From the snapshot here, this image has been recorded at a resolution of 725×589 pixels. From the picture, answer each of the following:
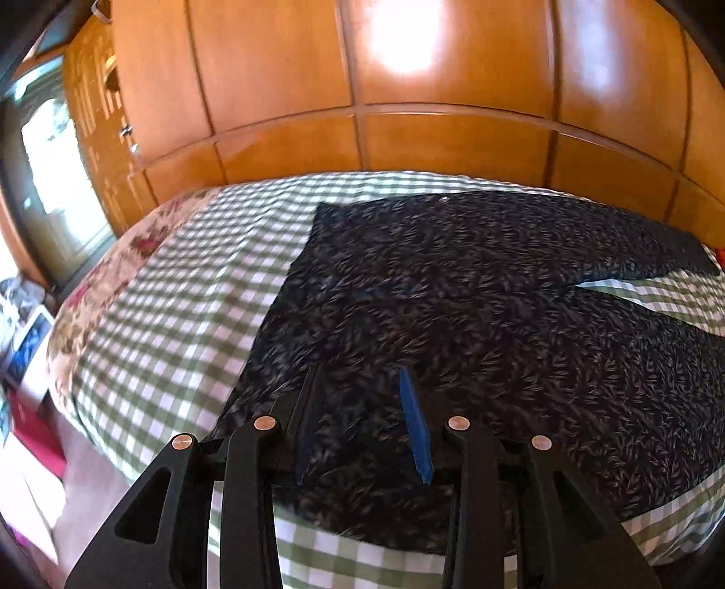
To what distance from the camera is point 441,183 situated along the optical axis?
0.462 meters

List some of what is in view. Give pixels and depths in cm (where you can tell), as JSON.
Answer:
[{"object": "floral cover", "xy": [118, 267]}, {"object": "dark leaf-print pants", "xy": [453, 290], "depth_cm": 25.8}, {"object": "green-and-white checked bedcover", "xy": [181, 317], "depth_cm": 28.3}]

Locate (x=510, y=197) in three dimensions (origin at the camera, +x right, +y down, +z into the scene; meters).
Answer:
(0.243, -0.172, 0.391)

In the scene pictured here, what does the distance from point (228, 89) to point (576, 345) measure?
0.806 metres

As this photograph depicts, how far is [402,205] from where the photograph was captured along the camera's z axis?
1.303ft

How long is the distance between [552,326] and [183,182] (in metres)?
0.977

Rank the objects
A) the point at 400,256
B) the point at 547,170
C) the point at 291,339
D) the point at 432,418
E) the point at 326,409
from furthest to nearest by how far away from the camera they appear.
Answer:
the point at 547,170 > the point at 400,256 > the point at 291,339 > the point at 326,409 > the point at 432,418

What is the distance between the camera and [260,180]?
65.1cm

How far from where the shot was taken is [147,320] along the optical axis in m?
0.287

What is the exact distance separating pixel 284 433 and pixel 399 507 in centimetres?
10.9

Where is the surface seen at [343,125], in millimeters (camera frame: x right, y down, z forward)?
(-43, -379, 515)

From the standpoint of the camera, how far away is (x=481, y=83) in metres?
0.373

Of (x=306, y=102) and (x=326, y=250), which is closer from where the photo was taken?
(x=326, y=250)

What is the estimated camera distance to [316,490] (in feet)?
0.479

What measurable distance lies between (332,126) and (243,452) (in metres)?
0.625

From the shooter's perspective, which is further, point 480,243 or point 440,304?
point 480,243

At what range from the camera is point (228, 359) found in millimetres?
239

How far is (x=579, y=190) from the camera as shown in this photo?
0.444m
